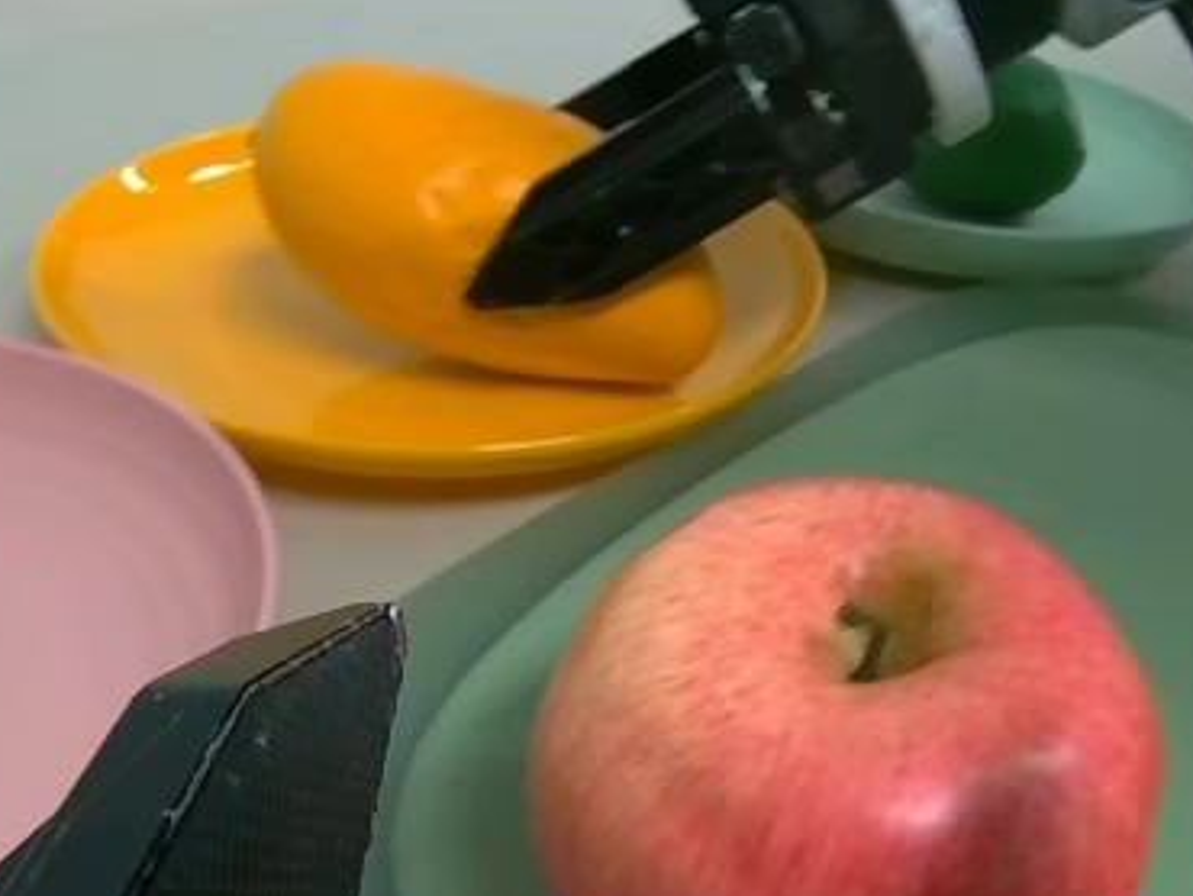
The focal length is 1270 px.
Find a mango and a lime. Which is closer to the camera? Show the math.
Mango: pixel (420, 207), depth ≈ 26.7 cm
Lime: pixel (1007, 146), depth ≈ 36.7 cm
Depths: 26.7 < 36.7
Closer to the camera: mango
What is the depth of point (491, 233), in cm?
26.8
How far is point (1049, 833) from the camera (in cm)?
12.9
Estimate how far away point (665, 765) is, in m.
0.13
